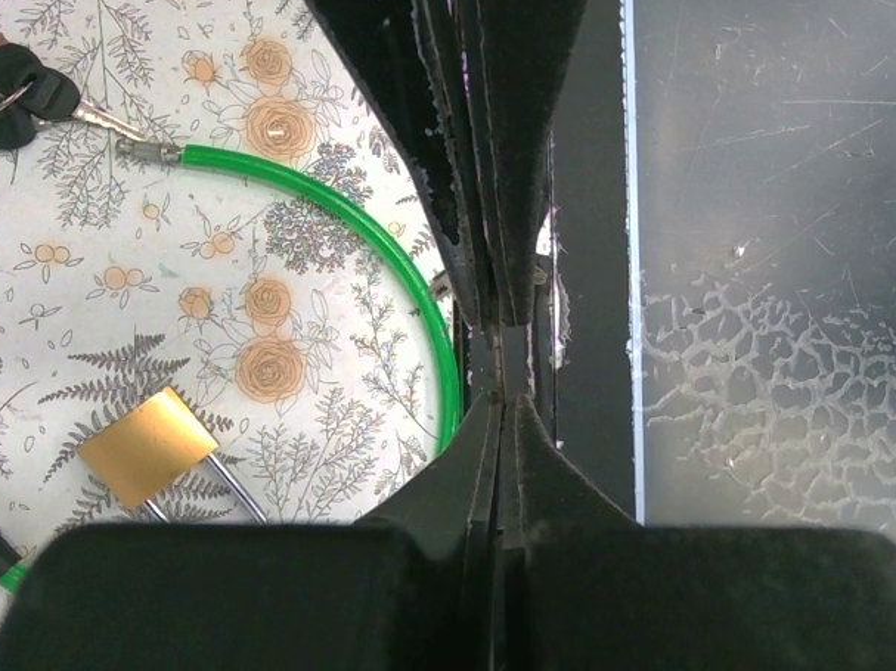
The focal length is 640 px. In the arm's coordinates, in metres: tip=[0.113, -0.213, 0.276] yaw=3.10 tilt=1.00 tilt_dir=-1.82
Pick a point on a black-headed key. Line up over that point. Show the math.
Black-headed key: pixel (2, 131)
Going straight down, the gripper lands at: (377, 391)
Offset right in the picture ~ -0.204 m
Offset up in the picture ~ 0.138 m
Picture right, in the arm's axes = (cos(yaw), sin(yaw)) = (cos(3.10), sin(3.10)) = (-0.999, 0.042)
Picture up, in the arm's axes = (-sin(yaw), cos(yaw)) = (-0.042, -0.999)
Move = offset right * picture right + offset up * picture up = -0.204 * (-0.999, 0.042) + 0.138 * (-0.042, -0.999) = (0.198, -0.146) m
Target = tip + move = (0.113, -0.213) + (0.198, -0.146) = (0.311, -0.359) m
Distance to move = sqrt(0.198**2 + (-0.146)**2) = 0.246 m
Lined up to begin with (within 0.02 m)? 0.246 >= 0.02, so no
